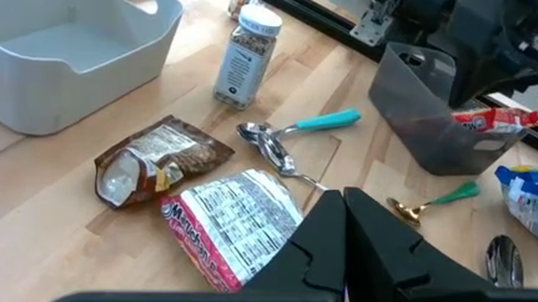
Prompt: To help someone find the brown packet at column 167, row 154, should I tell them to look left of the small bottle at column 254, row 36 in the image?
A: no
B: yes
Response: B: yes

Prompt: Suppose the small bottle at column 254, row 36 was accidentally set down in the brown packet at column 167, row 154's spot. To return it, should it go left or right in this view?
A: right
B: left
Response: A: right

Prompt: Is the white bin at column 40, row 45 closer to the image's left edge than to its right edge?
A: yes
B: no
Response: A: yes

